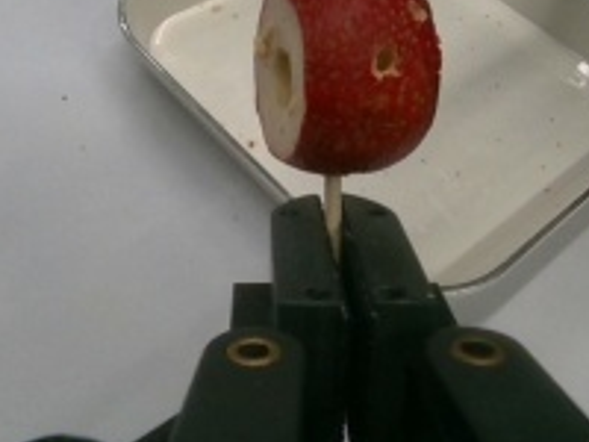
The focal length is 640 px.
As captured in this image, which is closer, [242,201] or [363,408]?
[363,408]

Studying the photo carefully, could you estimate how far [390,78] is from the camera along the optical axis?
7.5 cm

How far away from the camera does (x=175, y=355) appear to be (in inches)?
6.20

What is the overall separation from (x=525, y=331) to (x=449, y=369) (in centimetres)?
12.0

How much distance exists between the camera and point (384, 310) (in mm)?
75

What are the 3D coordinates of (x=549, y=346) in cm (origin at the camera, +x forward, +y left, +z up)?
(17.4, -6.8, -3.3)

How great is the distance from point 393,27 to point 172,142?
0.430 ft

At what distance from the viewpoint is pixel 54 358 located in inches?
6.01

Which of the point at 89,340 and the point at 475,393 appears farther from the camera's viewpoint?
the point at 89,340

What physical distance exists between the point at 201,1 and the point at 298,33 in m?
0.17

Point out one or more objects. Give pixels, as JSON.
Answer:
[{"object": "thin wooden skewer", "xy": [334, 213]}]

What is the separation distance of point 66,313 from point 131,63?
93 mm

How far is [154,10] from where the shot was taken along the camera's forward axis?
216mm

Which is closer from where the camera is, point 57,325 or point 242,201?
point 57,325

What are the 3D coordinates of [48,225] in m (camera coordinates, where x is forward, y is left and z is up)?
(0.173, 0.068, -0.001)

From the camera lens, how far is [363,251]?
3.29 inches

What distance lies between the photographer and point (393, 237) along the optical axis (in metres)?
0.09

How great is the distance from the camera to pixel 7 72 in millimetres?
202
